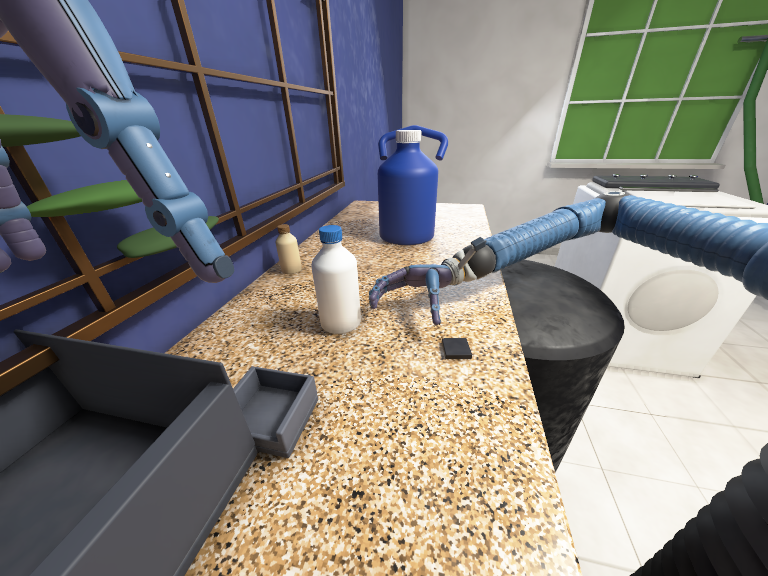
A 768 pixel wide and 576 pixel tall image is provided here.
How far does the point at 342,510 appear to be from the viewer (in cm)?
34.5

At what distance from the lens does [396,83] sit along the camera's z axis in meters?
2.448

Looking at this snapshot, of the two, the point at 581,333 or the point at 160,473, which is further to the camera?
the point at 581,333

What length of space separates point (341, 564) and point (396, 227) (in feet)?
2.866

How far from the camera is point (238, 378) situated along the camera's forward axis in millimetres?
526

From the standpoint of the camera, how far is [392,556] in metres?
0.308

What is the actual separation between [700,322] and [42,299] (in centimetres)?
233.6

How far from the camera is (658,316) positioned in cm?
151.0

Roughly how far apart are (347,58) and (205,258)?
5.380 feet

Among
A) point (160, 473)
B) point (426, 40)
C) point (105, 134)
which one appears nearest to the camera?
point (105, 134)

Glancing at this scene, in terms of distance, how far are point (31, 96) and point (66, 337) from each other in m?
0.313

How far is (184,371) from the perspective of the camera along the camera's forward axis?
1.112 ft

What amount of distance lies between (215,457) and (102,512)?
0.103 metres

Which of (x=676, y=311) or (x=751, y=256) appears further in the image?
(x=676, y=311)

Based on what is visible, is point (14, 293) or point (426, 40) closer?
point (14, 293)

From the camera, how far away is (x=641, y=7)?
2112mm

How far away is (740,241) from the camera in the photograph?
1.778 feet

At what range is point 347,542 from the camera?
319mm

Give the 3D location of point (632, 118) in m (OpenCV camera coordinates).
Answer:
(2.046, -1.396, 2.422)

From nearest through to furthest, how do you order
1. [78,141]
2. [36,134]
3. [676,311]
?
1. [36,134]
2. [78,141]
3. [676,311]

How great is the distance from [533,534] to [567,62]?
321.6 centimetres

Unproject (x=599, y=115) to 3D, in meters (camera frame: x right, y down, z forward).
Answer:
(1.801, -1.442, 2.459)

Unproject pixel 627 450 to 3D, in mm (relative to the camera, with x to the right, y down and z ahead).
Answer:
(1085, 724, 1311)
